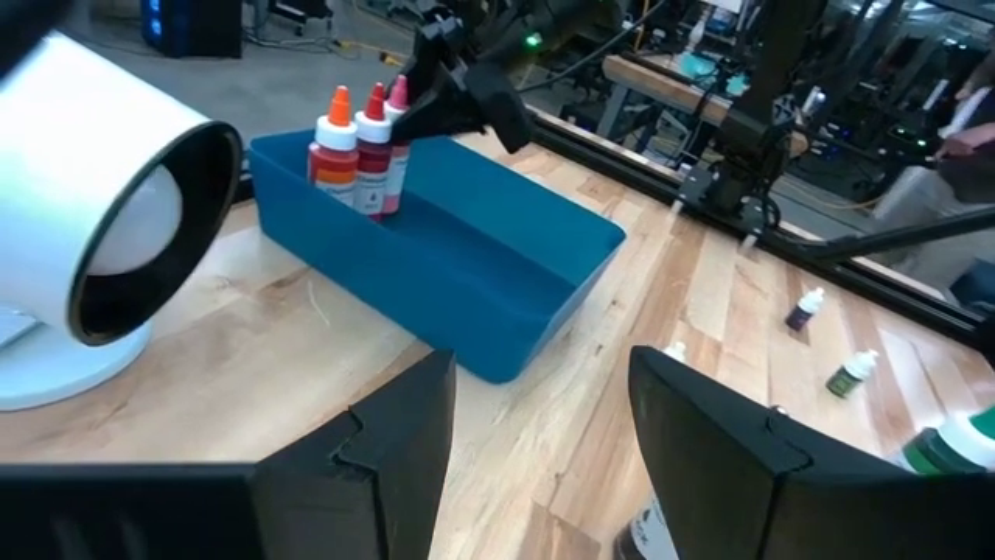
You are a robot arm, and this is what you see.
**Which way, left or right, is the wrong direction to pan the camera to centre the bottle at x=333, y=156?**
Right.

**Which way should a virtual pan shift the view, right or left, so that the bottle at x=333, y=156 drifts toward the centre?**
Left.

